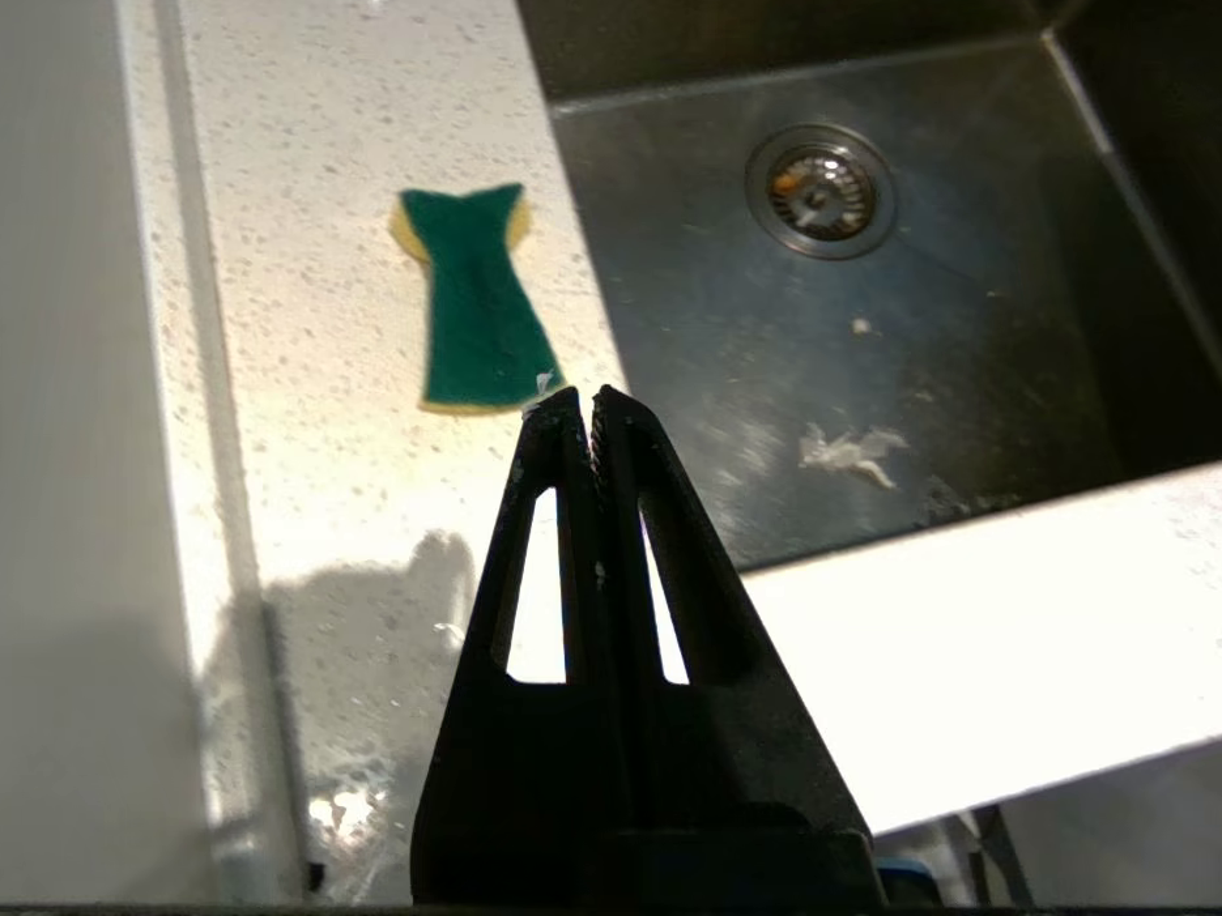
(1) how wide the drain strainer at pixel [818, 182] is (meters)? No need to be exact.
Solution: 0.11 meters.
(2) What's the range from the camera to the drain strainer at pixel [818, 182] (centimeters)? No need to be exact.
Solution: 63 centimeters.
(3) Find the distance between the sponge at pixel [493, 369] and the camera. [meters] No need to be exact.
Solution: 0.30 meters.
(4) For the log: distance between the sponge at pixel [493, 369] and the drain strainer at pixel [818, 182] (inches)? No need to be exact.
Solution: 17 inches.
